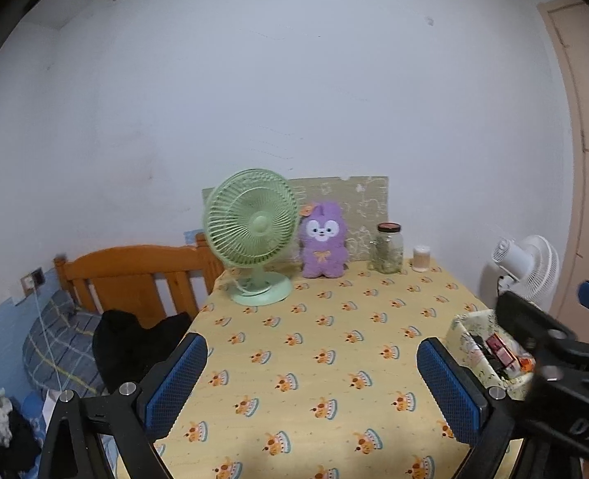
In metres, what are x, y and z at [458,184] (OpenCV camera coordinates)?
(0.563, -0.206, 0.734)

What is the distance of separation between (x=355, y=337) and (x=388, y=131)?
616 mm

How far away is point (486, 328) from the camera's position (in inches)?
12.09

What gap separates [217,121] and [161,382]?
79.5 centimetres

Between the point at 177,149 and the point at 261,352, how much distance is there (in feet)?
2.220

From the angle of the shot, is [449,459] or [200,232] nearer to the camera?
[449,459]

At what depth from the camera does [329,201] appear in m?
0.767

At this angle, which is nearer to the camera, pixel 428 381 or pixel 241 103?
pixel 428 381

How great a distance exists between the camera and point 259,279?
65.9 cm

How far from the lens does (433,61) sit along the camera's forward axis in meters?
0.619

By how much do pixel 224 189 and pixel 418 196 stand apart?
61.1 cm

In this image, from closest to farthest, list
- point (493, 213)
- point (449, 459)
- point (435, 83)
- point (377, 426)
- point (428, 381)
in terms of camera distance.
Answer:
point (428, 381)
point (449, 459)
point (377, 426)
point (435, 83)
point (493, 213)

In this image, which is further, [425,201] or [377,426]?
[425,201]

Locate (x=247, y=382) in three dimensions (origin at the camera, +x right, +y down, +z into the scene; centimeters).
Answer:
(-7.9, 22.9, 36.2)

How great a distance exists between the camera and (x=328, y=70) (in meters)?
0.661

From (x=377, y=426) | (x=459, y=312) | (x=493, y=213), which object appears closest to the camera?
(x=377, y=426)

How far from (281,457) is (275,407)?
3.46 inches

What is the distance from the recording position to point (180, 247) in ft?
2.663

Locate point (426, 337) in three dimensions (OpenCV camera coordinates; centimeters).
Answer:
(25.4, 18.6, 41.5)

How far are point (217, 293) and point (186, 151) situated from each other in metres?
0.463

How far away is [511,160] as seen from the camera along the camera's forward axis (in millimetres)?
686

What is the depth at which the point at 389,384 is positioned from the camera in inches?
12.71

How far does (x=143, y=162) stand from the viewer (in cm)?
74.8
